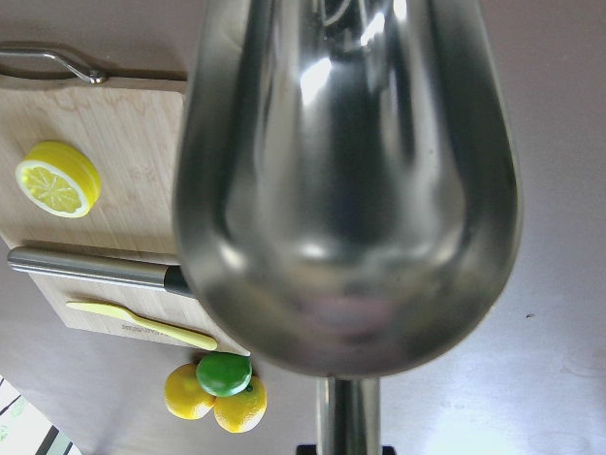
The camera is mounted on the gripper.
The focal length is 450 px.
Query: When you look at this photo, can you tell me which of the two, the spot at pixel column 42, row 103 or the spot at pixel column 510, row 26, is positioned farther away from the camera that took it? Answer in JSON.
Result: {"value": "spot at pixel column 42, row 103"}
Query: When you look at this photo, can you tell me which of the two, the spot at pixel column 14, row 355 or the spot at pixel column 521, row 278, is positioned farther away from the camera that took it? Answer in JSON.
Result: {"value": "spot at pixel column 14, row 355"}
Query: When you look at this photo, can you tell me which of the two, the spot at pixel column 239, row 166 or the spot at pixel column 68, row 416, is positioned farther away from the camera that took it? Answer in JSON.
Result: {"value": "spot at pixel column 68, row 416"}
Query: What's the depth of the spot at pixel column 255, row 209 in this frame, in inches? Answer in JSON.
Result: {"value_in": 4.4}
